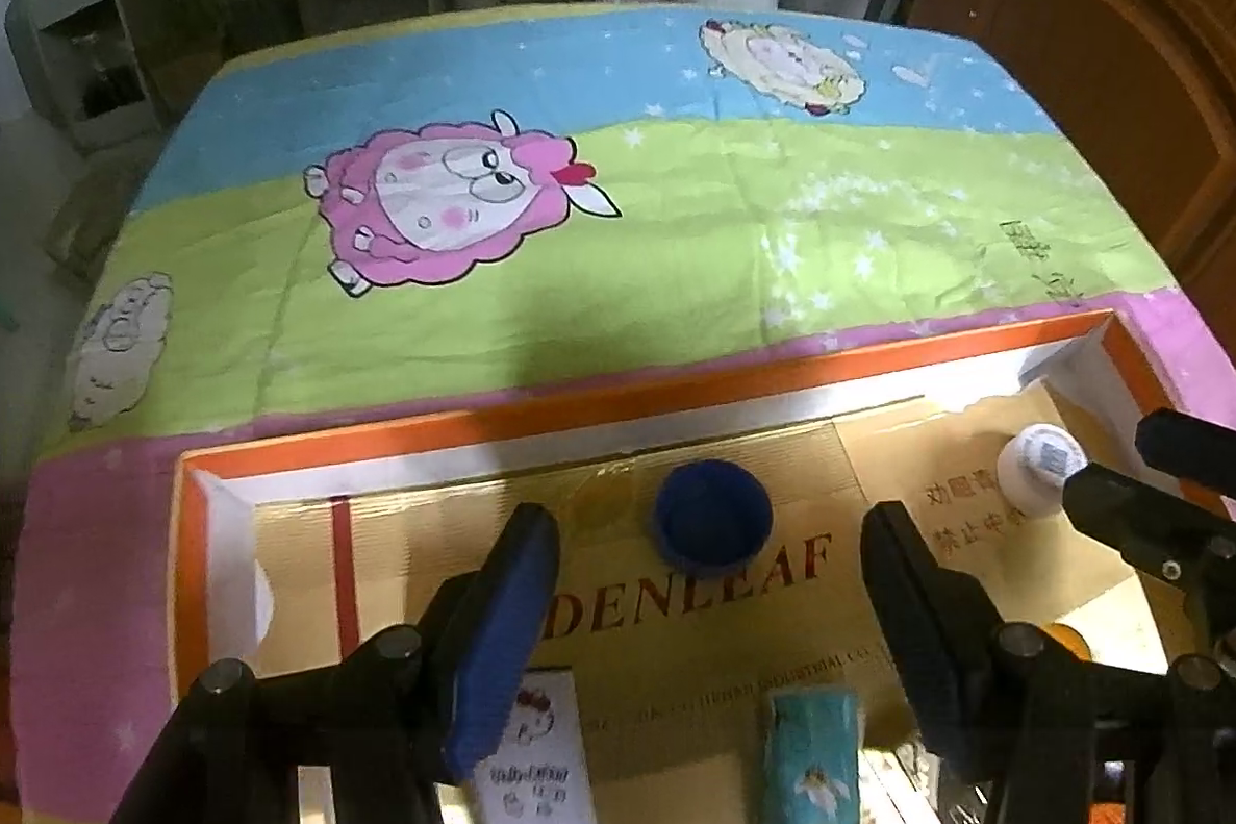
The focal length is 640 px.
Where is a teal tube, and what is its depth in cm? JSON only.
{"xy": [813, 820], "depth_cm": 11.1}
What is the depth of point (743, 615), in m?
0.154
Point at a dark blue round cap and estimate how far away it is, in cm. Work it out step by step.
Pixel: (712, 509)
Edges: (650, 519), (773, 519)
Size in pixels = 773 - 650 = 123 px
True size: about 3.2 cm
Distance from the camera = focal length * true size / size in pixels = 640 * 3.2 / 123 = 16.7 cm
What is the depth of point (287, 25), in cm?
114.7
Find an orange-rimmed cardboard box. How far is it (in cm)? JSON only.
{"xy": [556, 407], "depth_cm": 15.1}
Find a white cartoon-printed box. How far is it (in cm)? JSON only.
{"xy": [546, 820], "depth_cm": 10.4}
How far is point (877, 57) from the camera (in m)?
0.364
